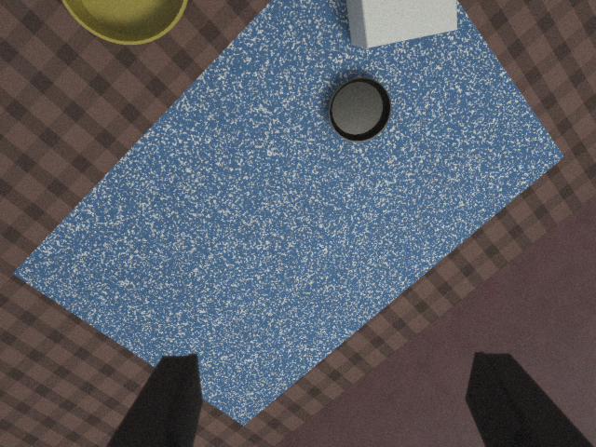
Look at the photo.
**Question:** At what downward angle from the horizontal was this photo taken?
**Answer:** 66°.

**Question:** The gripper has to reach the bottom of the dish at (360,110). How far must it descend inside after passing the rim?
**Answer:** 0.9 cm.

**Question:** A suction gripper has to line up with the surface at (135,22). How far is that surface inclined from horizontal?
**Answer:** 0°.

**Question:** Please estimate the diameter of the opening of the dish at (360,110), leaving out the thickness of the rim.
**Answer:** 5.5 cm.

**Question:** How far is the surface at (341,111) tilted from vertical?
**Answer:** 90°.

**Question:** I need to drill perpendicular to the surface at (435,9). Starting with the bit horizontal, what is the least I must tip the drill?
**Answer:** 90°.

